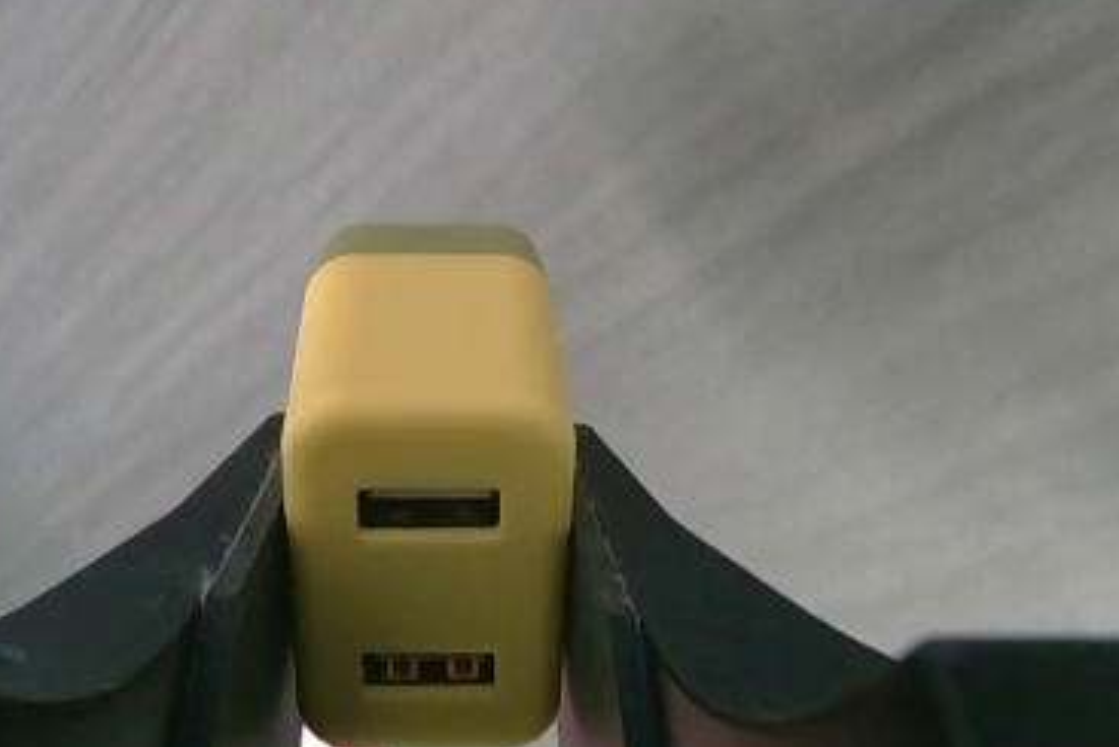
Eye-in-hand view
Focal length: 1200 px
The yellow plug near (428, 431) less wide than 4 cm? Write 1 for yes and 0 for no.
1
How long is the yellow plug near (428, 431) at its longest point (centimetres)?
approximately 5.4 cm
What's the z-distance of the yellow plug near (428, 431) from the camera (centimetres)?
approximately 10.3 cm
